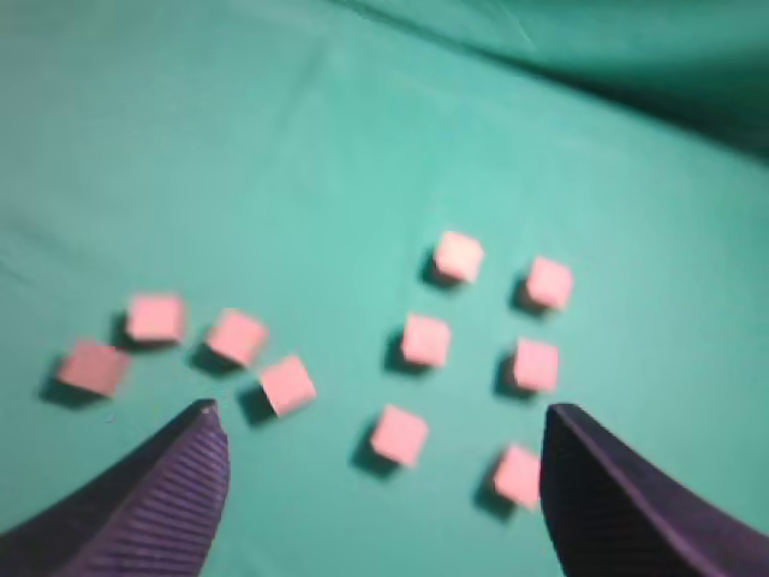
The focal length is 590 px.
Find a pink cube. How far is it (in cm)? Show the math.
Location: (399, 438)
Edge pixels: (390, 460), (410, 413)
Span in pixels = sqrt((410 - 390)^2 + (460 - 413)^2) = 51 px
Real span ≈ 3.4 cm
Distance = focal length * real span / span in pixels = 590 * 3.4 / 51 = 39.3 cm
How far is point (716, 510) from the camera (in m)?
0.081
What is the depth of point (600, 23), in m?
0.538
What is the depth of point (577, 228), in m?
0.534
